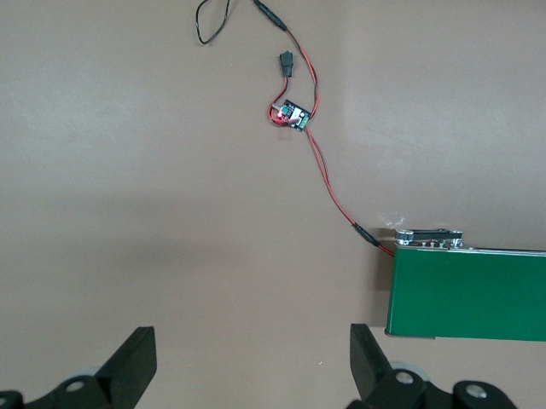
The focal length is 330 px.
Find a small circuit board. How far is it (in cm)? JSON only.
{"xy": [291, 112], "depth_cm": 54.9}
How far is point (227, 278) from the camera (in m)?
0.605
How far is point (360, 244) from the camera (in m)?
0.596
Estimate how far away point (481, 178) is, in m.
0.578
